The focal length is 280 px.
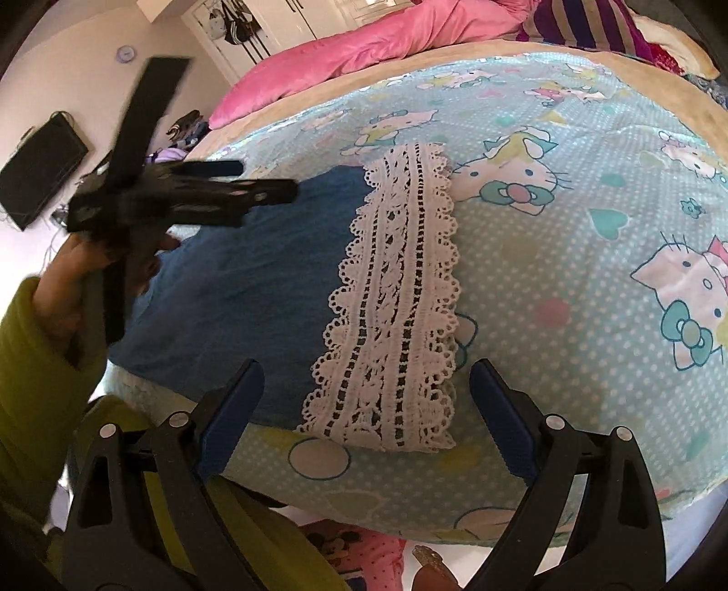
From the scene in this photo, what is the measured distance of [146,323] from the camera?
0.254m

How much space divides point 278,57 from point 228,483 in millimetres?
1521

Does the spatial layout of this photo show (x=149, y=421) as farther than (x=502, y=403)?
Yes

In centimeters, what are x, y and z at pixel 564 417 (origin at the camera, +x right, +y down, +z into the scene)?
(8.0, 5.0, 8.1)

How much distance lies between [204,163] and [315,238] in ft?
0.445

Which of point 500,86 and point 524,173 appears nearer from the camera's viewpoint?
point 524,173

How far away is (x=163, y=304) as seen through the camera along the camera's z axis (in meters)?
0.260

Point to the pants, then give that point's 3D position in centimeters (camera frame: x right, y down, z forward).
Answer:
(255, 282), at (-8.1, -0.6, 20.1)

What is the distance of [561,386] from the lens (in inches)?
3.45

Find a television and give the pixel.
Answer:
[40, 168]

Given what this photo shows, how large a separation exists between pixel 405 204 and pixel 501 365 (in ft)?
0.353

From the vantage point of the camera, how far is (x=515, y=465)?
0.064m

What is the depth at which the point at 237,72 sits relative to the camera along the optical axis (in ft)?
8.085

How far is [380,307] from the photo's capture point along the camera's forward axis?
0.135 m

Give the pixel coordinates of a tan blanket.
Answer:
(561, 52)

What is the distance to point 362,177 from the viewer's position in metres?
0.216

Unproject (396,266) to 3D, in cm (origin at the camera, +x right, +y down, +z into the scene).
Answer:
(1.7, -1.2, 14.3)

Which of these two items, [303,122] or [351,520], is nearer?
[351,520]

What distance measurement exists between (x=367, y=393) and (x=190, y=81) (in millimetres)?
3599

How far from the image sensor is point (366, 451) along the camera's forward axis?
4.57 inches
